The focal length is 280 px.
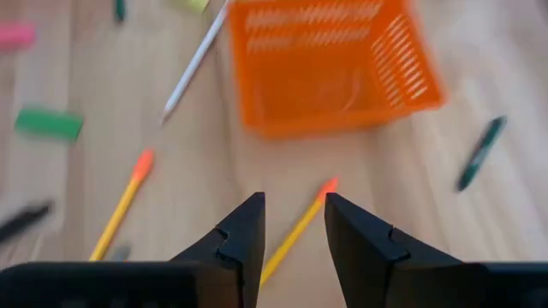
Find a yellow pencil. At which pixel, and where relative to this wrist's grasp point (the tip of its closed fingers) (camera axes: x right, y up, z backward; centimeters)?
(300, 224), offset (1.1, -3.6, -11.3)

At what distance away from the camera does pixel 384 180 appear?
0.800 ft

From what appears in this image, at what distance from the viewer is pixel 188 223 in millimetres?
222

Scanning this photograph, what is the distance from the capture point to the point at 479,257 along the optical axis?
0.230m

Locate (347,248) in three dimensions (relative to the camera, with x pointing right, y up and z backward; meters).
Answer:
(0.022, -0.028, -0.083)

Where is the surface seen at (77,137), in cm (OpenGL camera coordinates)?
(-16.7, 1.6, -23.6)

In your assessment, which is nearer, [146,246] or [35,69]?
[146,246]

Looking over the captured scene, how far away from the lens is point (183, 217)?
22.3 cm

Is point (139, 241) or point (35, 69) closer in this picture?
point (139, 241)

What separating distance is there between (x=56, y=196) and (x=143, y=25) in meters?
0.176

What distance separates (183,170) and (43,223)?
113 mm

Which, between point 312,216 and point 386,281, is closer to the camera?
point 386,281

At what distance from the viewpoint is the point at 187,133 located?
9.60 inches

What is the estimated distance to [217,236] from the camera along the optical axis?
0.070 m

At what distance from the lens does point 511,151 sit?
26.1cm

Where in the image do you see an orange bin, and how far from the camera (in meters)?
[330, 63], 0.273 meters

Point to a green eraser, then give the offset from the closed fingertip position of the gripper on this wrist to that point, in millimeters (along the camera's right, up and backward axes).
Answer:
(48,121), offset (-203, 48, -127)

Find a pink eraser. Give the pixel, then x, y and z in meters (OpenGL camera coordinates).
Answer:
[17, 35], at (-0.237, 0.112, -0.257)

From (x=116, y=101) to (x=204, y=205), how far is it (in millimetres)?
124

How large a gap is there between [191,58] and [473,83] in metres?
0.284

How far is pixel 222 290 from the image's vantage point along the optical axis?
45mm
